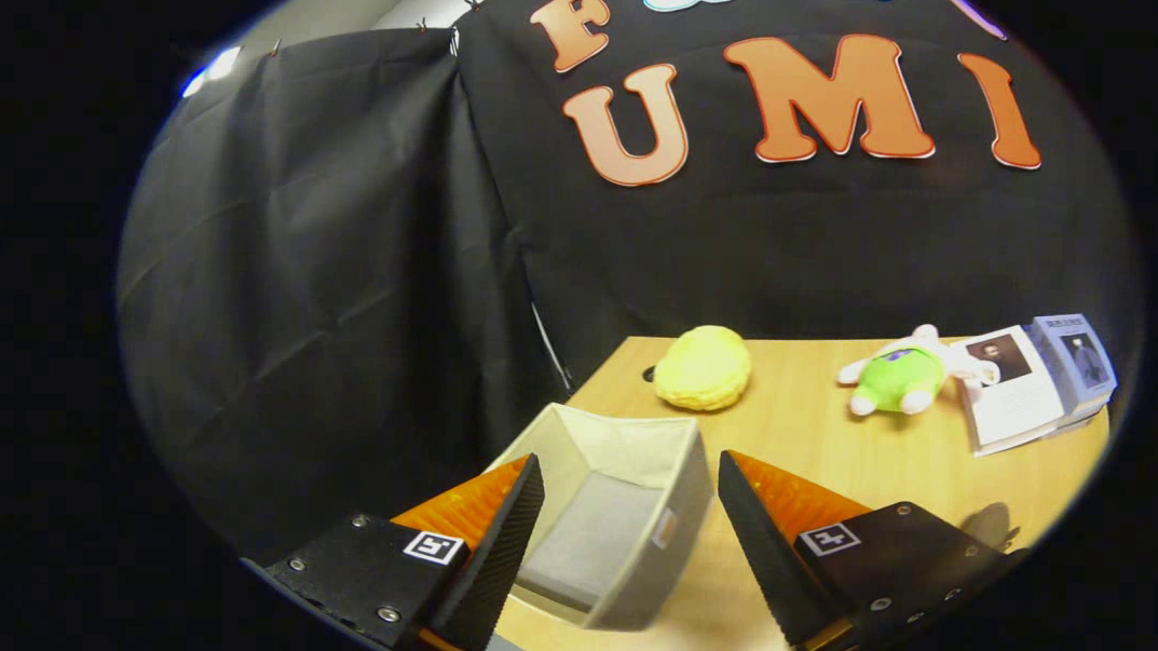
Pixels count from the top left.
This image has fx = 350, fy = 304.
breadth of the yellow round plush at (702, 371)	147 mm
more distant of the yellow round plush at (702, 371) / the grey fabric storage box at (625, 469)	The yellow round plush
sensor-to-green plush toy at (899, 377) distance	346 mm
